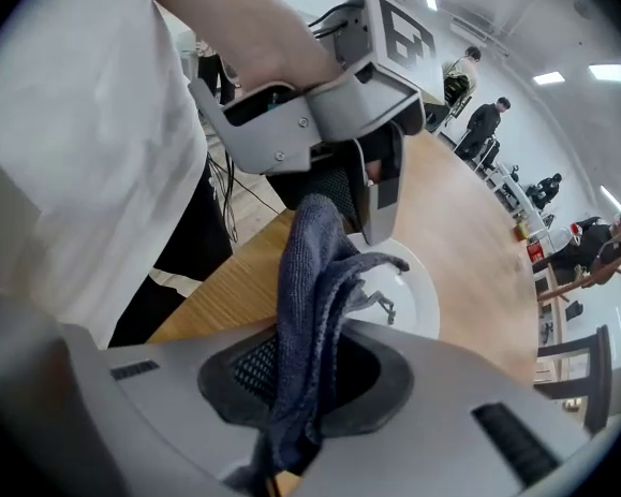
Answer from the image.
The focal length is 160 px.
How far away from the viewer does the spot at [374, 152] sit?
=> Depth: 9.2 cm.
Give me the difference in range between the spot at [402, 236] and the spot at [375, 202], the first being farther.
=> The gap is 8.2 cm.
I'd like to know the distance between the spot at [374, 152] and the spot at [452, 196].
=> approx 33.0 cm
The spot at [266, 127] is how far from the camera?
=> The depth is 6.9 cm.
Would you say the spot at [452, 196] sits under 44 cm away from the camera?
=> Yes
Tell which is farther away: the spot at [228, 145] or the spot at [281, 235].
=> Looks like the spot at [281, 235].
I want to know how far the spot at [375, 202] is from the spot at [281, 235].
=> Close to 9.1 cm.
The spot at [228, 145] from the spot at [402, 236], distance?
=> It comes to 20.6 cm.
